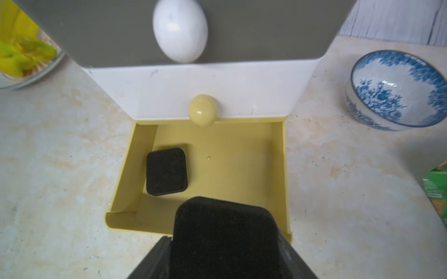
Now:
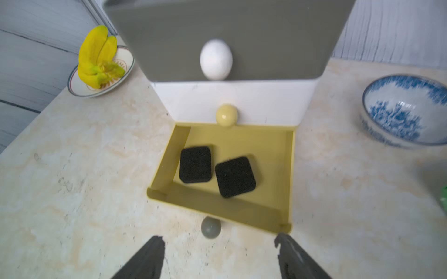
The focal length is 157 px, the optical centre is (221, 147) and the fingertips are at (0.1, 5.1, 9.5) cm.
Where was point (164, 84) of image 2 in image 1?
[106, 70]
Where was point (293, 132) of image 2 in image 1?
[283, 123]
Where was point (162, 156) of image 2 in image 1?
[124, 163]
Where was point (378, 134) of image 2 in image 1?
[368, 117]
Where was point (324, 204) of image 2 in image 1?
[316, 197]
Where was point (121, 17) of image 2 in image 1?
out of view
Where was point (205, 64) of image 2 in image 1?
[163, 36]
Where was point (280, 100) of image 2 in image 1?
[273, 87]
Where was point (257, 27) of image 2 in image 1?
out of view
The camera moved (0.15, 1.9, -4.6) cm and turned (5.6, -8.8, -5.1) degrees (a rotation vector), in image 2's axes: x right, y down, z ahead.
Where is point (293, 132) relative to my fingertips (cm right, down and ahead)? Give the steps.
In image 1: (283, 123)
Lens distortion: small
Without the rotation = (283, 123) rotated by (-5.6, 8.8, 5.1) degrees = (314, 144)
Disparity in x = 314 - 293 = 21 px
Pixels from centre = 314 - 221 = 93 px
Depth = (focal length * move right - pixels from centre * move ahead) / disparity = (157 * 0.15 - 93 * (-4.6)) / 21 = (23.55 - (-427.8)) / 21 = 451.35 / 21 = 21.5 cm
Right of the camera ≈ 10.0 cm
Down from the camera ≈ -1.9 cm
Offset = (right, down, depth) - fingertips = (10.0, -1.9, 21.5) - (0.1, 5.1, 9.5) = (9.9, -7.0, 12.0) cm
Is that point where the fingertips would close? no
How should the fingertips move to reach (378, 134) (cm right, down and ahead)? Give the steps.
In image 1: (368, 117)
Lens distortion: small
Without the rotation = (368, 117) rotated by (-5.6, 8.8, 5.1) degrees = (421, 145)
Disparity in x = 421 - 378 = 43 px
Pixels from centre = 421 - 221 = 200 px
Depth = (focal length * move right - pixels from centre * move ahead) / disparity = (157 * 0.15 - 200 * (-4.6)) / 43 = (23.55 - (-920)) / 43 = 943.55 / 43 = 21.9 cm
Right of the camera ≈ 22.1 cm
Down from the camera ≈ -1.7 cm
Offset = (right, down, depth) - fingertips = (22.1, -1.7, 21.9) - (0.1, 5.1, 9.5) = (22.0, -6.8, 12.4) cm
Is that point where the fingertips would close? no
